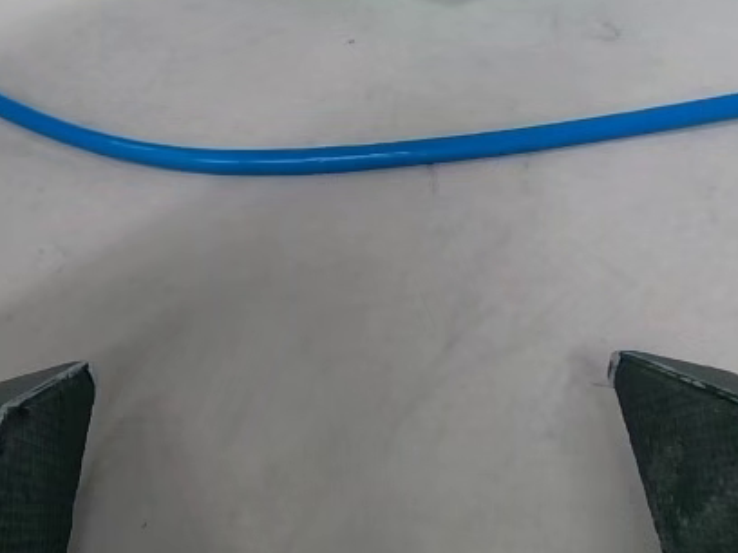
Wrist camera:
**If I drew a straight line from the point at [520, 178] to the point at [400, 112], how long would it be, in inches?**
Roughly 1.2 in.

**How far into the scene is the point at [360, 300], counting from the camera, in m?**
Roughly 0.121 m.

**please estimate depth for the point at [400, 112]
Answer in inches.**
Roughly 6.2 in.

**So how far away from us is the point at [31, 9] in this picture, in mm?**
Roughly 199 mm.

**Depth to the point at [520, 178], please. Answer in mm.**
Roughly 143 mm.

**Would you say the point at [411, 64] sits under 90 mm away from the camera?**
No.

